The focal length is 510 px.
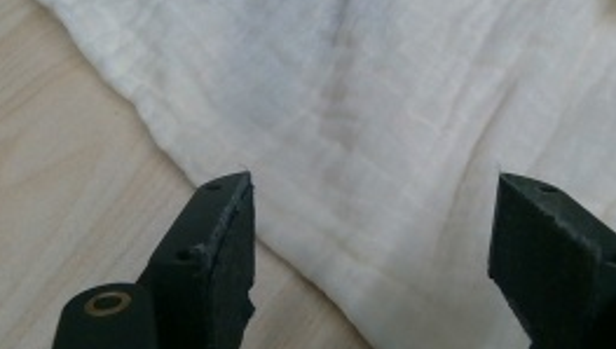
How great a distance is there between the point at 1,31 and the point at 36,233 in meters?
0.073

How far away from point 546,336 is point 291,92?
3.95 inches

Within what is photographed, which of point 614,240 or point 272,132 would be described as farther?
point 272,132

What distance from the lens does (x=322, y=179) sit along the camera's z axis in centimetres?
14.1

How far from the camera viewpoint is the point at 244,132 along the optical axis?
0.148 m

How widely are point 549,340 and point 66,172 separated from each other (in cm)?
12.6

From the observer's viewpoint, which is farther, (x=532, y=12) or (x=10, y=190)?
(x=532, y=12)

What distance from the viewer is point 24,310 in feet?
0.415

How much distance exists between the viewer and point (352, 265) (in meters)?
0.130

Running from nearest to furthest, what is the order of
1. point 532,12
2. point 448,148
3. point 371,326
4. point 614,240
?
1. point 614,240
2. point 371,326
3. point 448,148
4. point 532,12

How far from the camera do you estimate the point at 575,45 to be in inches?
6.33

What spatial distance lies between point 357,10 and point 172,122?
0.232 ft

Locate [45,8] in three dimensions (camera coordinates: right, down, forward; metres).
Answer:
(-0.086, -0.055, 0.170)

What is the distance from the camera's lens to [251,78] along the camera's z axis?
0.156 meters

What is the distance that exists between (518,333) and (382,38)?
9.6cm

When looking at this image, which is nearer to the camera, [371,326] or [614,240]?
[614,240]

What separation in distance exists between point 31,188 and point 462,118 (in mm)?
123

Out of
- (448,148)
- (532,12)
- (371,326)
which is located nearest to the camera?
(371,326)

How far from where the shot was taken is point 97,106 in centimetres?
15.2

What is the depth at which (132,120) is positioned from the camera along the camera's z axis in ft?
0.492

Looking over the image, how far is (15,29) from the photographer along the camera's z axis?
166 millimetres

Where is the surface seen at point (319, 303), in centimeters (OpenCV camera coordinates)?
(0.3, 3.2, 12.6)

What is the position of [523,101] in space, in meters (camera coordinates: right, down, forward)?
(0.066, -0.022, 0.151)
